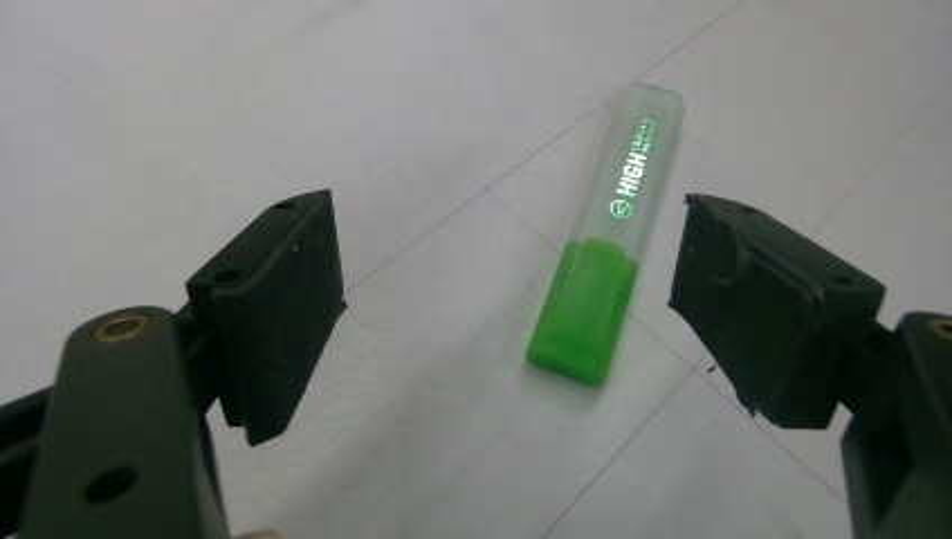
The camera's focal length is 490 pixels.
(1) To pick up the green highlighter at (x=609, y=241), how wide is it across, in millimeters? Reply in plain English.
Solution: Measured across, the green highlighter at (x=609, y=241) comes to 24 mm.
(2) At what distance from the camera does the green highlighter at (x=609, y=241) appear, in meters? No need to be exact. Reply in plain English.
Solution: Looking through the camera, the green highlighter at (x=609, y=241) is about 0.16 m away.
